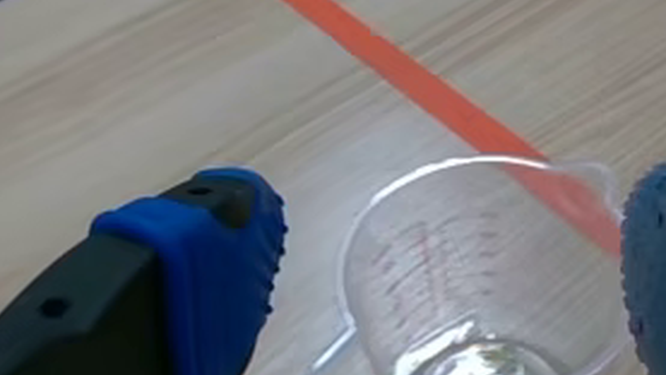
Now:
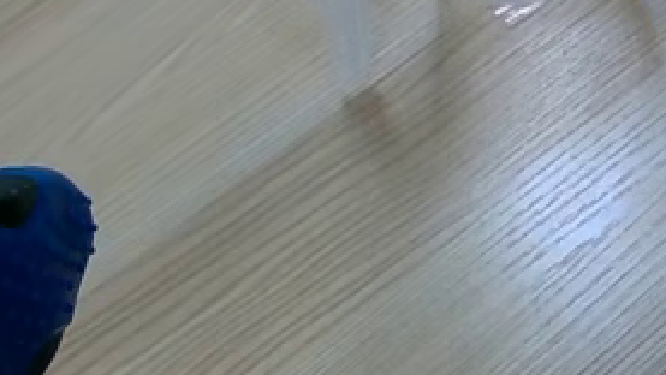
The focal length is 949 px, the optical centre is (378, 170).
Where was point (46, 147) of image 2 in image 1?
out of view
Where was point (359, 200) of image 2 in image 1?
out of view
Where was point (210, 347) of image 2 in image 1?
out of view
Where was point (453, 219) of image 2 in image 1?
out of view
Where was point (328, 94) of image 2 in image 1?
out of view
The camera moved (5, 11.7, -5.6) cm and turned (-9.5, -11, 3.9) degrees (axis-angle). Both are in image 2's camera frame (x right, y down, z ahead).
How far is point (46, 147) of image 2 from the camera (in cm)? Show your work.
In image 1: out of view, so can't triangulate
Depth ≈ 41.6 cm
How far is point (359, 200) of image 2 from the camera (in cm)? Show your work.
In image 1: out of view, so can't triangulate
Depth ≈ 35.3 cm
